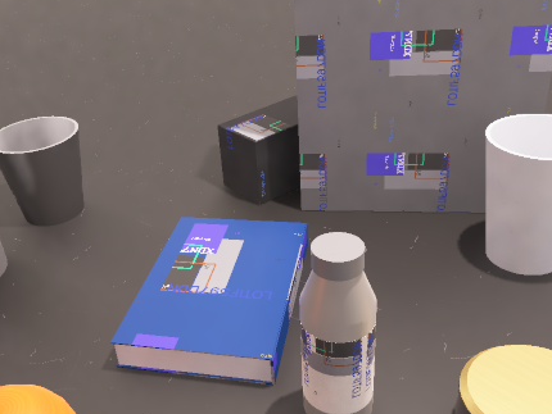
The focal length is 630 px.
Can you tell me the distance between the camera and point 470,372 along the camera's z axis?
394mm

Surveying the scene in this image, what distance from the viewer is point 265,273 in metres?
0.508

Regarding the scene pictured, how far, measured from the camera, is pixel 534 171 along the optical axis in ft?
1.555

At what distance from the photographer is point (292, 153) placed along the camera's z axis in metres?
0.654

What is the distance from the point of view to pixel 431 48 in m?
0.542

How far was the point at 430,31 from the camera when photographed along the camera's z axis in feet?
1.755

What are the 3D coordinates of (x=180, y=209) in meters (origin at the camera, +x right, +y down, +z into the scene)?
(-0.100, 0.003, 0.653)

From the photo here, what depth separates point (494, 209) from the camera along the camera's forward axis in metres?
0.518

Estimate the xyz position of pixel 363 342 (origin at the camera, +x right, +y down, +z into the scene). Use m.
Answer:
(0.051, 0.079, 0.369)

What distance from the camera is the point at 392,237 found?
1.929ft

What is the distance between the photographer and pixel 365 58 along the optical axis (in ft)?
1.811
